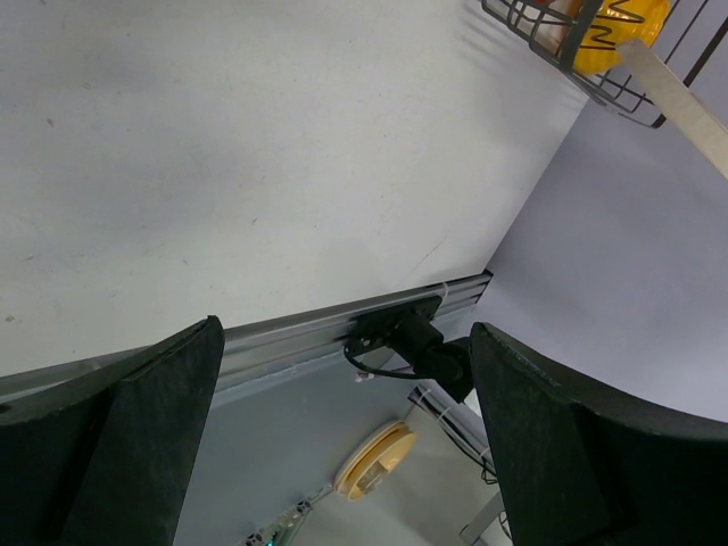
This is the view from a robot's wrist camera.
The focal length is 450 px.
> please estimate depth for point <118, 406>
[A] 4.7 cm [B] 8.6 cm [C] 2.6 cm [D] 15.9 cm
[B]
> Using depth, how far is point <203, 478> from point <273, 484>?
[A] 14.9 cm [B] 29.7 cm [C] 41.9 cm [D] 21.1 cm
[D]
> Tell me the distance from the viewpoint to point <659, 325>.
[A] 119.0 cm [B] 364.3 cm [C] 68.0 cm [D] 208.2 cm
[C]
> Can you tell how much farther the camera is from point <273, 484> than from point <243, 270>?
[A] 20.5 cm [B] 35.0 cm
[B]
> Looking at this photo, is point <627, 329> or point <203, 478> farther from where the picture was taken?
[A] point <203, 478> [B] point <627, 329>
[B]
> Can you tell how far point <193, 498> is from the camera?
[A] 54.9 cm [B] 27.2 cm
[A]
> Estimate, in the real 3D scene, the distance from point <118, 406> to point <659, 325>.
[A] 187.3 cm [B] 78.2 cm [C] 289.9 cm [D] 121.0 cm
[B]
